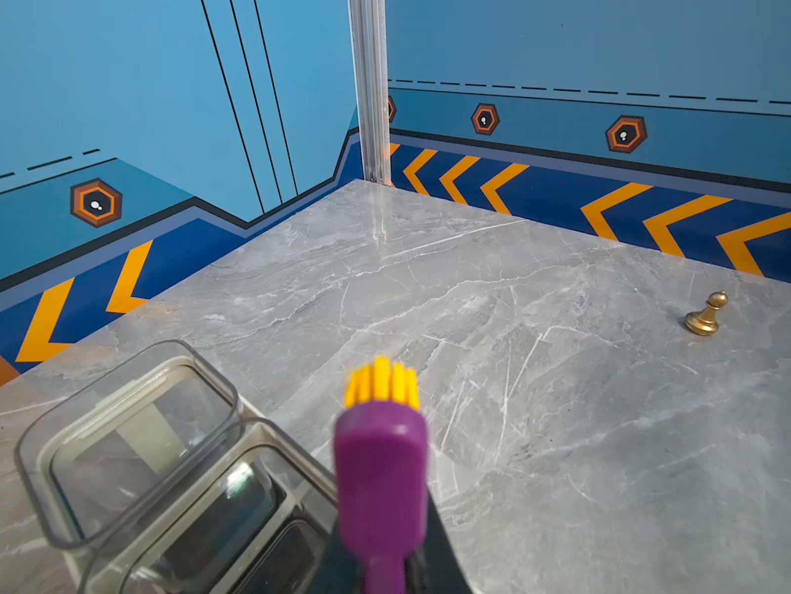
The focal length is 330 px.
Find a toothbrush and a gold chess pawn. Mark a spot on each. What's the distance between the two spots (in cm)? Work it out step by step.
Toothbrush: at (377, 537), depth: about 5.3 cm
Gold chess pawn: at (701, 322), depth: about 31.8 cm
Difference in the image plane: about 30.1 cm
Depth difference = 31.8 - 5.3 = 26.5 cm
Distance = sqrt(difference in the image plane^2 + depth difference^2) = sqrt(30.1^2 + 26.5^2) = 40.1 cm
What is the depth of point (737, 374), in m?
0.29
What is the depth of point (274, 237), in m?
0.50
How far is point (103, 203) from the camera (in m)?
0.35
